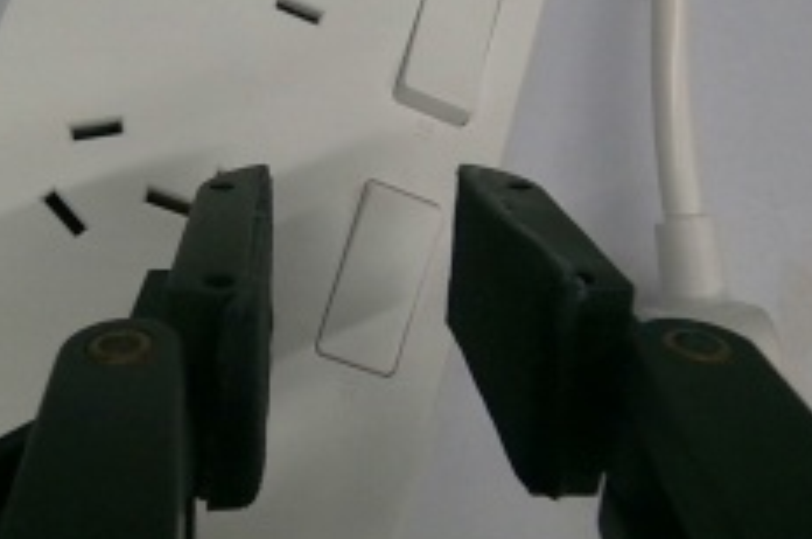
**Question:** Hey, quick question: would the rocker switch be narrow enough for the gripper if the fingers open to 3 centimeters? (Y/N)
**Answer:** Y

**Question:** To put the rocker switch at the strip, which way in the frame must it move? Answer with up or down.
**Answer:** up

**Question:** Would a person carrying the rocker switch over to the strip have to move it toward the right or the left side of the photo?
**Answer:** left

